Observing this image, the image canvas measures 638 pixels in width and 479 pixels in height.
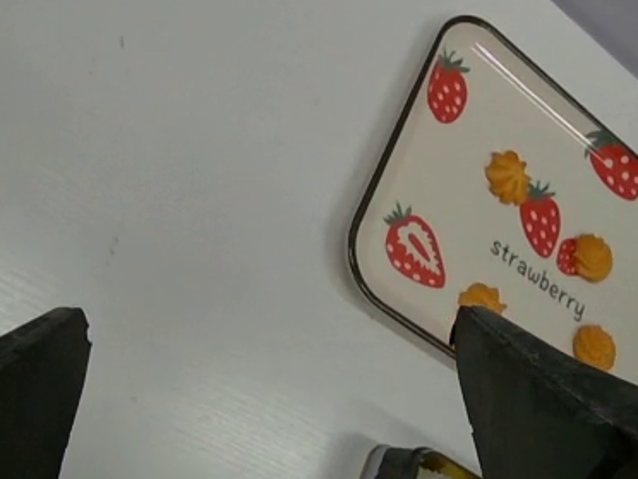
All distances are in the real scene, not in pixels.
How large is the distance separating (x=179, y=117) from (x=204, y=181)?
1.72 inches

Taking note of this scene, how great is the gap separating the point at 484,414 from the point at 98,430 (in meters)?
0.293

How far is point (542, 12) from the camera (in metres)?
0.612

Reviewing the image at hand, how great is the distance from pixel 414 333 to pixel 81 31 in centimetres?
29.7

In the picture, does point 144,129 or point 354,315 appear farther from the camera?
point 354,315

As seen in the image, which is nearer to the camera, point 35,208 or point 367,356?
point 35,208

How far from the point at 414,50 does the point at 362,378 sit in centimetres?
25.7

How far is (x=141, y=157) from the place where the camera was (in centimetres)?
40.9

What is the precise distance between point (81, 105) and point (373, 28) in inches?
9.12

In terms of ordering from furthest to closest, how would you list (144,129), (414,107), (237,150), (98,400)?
1. (414,107)
2. (237,150)
3. (144,129)
4. (98,400)

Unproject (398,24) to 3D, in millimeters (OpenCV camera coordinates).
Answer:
(62, -167, 527)

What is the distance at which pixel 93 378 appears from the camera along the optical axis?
37.2 cm

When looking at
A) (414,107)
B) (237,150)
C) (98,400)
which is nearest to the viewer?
(98,400)

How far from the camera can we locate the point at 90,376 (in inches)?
14.60

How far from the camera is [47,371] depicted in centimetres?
12.3

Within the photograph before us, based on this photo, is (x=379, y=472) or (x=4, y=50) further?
(x=379, y=472)

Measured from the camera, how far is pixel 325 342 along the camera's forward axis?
44.5 centimetres

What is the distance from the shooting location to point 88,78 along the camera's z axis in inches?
15.82

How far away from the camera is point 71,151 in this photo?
1.275 ft

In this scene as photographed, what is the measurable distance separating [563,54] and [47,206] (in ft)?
1.540

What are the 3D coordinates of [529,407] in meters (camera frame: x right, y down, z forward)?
(0.033, 0.027, 0.106)

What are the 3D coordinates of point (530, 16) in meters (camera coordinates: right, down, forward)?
(0.188, -0.199, 0.603)

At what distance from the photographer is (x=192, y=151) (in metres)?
0.425
